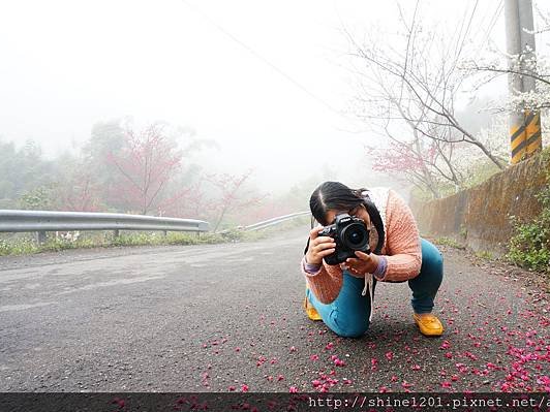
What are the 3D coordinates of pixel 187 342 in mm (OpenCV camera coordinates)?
(-493, 772, 2018)

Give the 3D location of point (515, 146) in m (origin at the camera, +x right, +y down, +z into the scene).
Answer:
(4.48, -1.12, 6.46)

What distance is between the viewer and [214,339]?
2.07 meters

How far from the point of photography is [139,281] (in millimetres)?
3666

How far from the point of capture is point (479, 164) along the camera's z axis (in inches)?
480

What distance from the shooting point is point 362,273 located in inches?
67.8

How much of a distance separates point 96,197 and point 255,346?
14885mm

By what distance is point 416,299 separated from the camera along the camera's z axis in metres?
2.12

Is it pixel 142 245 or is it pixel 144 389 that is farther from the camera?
pixel 142 245

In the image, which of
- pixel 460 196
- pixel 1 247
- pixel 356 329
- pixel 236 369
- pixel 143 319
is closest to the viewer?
pixel 236 369

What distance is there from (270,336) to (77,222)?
5.29 m

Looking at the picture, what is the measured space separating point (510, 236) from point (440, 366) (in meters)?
3.40

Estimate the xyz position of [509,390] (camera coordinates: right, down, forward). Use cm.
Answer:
(93, 74, 138)

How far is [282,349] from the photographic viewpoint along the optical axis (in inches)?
75.5

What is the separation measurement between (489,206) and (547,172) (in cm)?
157

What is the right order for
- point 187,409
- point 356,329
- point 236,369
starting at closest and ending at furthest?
point 187,409 → point 236,369 → point 356,329

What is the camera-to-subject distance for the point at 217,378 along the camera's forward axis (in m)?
1.58

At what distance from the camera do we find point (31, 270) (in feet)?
13.4

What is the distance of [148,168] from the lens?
46.3ft

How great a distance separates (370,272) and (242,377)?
0.76 metres

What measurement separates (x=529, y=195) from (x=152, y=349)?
4202 mm

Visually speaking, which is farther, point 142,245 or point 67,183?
point 67,183

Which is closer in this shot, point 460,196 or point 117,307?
point 117,307
